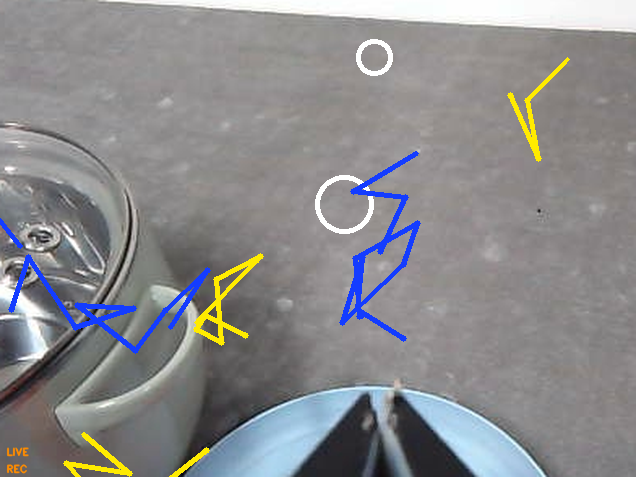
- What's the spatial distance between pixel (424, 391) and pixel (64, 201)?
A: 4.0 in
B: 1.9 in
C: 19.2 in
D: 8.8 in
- D
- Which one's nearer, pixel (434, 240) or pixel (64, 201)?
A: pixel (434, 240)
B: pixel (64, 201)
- B
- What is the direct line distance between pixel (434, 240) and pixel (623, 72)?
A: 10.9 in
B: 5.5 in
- A
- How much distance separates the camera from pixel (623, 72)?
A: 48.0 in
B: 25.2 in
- B
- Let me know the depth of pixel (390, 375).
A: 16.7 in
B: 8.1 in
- A
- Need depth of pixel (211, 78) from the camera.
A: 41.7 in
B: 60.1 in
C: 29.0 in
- C
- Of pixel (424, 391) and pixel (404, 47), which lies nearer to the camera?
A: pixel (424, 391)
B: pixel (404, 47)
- A
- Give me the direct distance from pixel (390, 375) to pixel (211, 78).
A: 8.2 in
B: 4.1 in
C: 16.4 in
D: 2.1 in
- C
